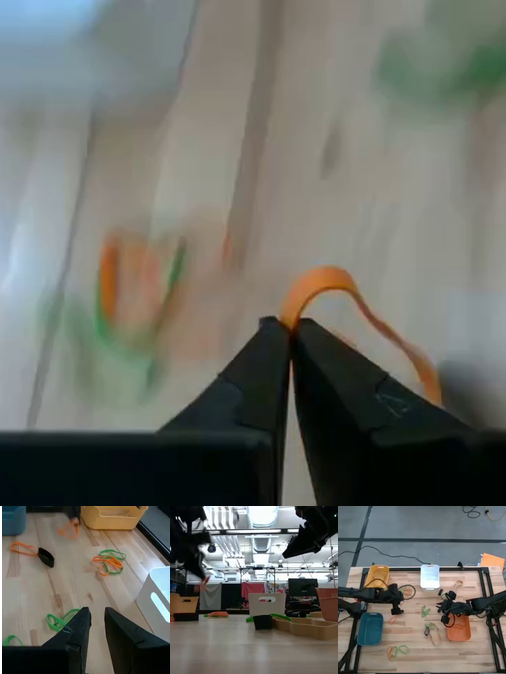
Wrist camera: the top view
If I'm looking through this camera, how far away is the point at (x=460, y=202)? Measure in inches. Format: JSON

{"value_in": 8.4}

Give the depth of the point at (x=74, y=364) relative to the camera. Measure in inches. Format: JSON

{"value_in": 9.4}

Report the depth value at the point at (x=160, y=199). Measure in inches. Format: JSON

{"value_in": 9.9}

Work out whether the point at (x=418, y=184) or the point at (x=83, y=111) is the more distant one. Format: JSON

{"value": "point at (x=83, y=111)"}

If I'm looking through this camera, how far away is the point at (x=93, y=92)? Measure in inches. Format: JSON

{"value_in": 9.2}

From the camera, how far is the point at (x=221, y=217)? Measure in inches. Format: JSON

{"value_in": 9.5}

